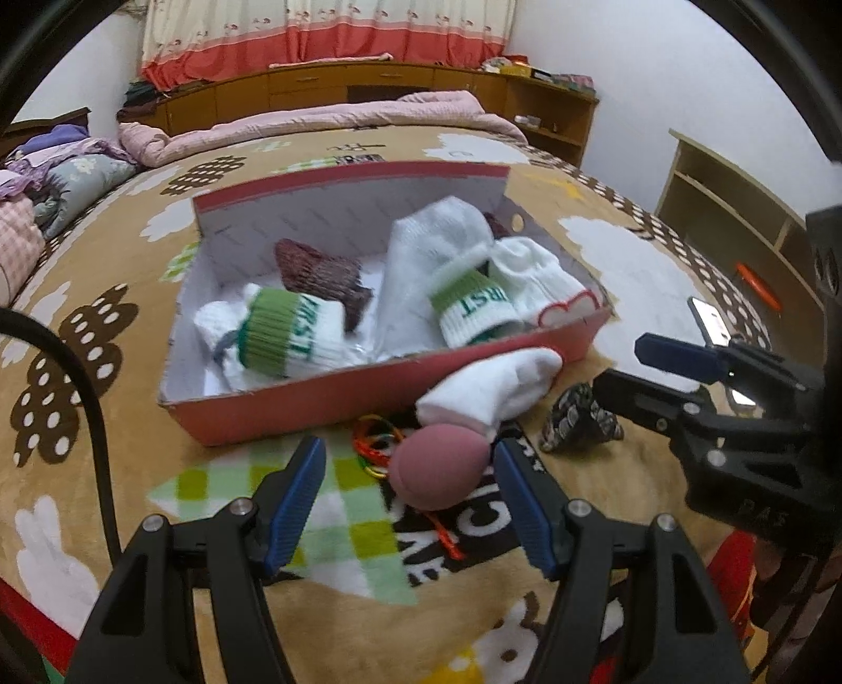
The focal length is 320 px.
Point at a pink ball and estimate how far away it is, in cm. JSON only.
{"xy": [439, 465], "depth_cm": 12.2}
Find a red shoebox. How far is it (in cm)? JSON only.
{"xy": [315, 402], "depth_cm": 15.3}
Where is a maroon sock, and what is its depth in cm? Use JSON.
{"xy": [321, 274], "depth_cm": 19.8}
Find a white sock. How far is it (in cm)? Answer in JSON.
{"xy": [489, 389], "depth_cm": 13.4}
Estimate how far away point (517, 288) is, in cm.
21.3
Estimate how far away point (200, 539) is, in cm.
6.2
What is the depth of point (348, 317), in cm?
20.8
